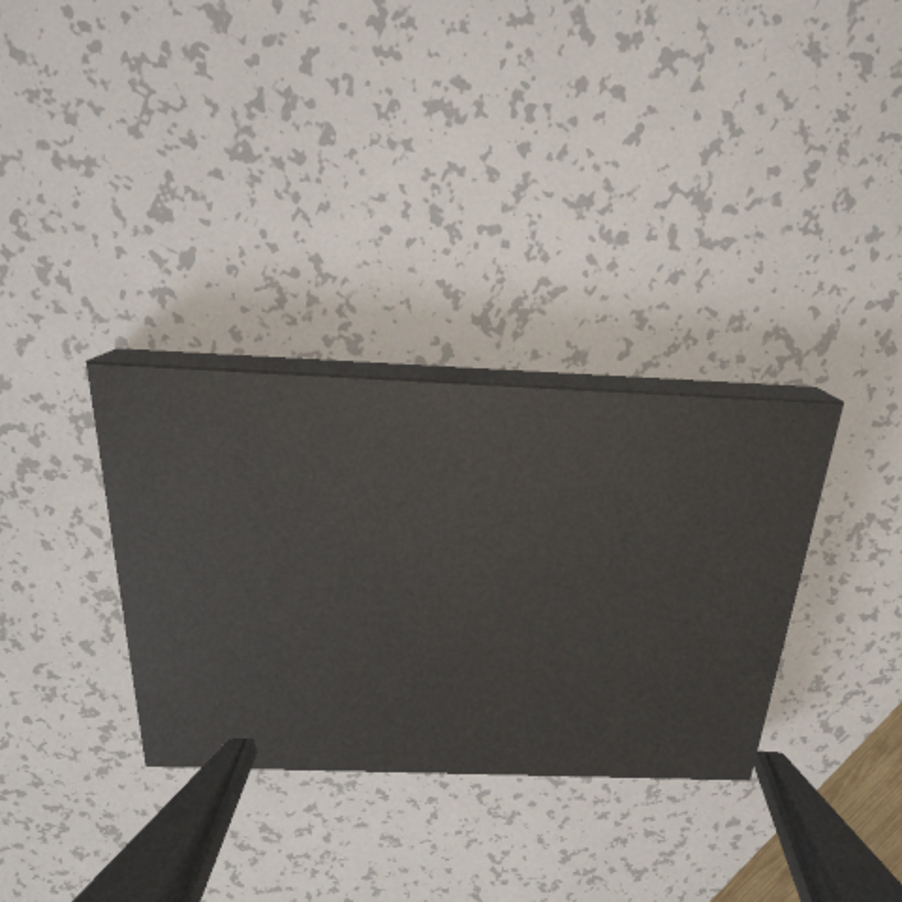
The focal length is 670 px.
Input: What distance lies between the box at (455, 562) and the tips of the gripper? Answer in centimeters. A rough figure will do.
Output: 9cm
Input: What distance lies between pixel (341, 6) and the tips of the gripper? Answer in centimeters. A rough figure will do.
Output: 20cm
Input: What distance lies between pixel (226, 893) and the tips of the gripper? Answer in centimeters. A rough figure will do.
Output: 24cm
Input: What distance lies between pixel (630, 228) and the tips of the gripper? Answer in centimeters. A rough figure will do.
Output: 15cm
